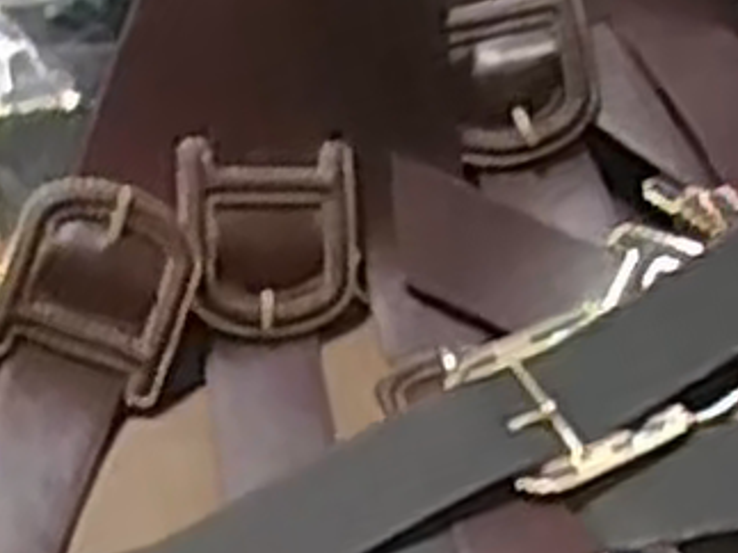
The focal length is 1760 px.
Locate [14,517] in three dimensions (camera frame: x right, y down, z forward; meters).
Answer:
(-0.087, 0.059, 0.427)

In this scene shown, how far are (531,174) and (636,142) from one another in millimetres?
29

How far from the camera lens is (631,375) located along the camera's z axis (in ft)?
1.468

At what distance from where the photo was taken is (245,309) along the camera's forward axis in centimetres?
46.2

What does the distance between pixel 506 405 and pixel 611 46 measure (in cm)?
11.0

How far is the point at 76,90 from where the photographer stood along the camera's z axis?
1.480 feet

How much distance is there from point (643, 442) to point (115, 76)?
0.162 metres

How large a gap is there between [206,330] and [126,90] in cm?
6.5

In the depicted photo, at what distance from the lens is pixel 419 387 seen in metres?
0.452

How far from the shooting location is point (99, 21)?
45.4 cm

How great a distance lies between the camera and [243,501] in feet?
1.400

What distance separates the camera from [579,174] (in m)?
0.486

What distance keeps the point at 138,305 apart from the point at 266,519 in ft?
0.221

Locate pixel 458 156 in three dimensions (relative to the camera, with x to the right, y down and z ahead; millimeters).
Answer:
(24, -32, 484)

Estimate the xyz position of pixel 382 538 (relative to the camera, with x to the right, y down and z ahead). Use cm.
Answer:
(0.3, 6.3, 42.0)

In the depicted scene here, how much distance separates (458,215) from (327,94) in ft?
0.158

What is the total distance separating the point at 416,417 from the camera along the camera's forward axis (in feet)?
1.444

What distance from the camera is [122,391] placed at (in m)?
0.450
